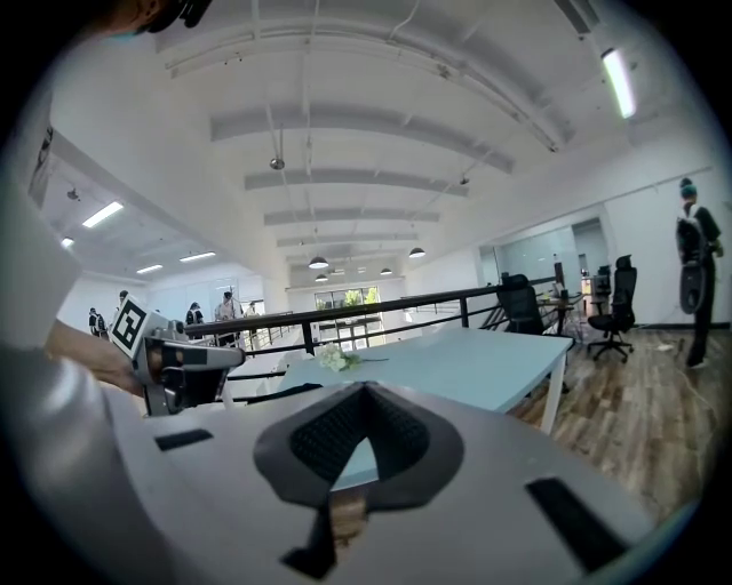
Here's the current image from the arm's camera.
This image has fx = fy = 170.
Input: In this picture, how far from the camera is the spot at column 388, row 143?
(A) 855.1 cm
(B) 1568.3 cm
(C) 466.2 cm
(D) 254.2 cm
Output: (D) 254.2 cm
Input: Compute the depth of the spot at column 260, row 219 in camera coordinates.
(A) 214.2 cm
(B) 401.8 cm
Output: (B) 401.8 cm
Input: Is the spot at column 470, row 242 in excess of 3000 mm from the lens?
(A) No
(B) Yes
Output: (B) Yes
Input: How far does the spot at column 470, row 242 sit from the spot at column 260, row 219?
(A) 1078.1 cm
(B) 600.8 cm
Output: (B) 600.8 cm
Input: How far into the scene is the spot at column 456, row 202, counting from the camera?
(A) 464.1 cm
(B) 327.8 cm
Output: (A) 464.1 cm
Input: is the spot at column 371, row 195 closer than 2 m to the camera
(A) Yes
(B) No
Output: (B) No
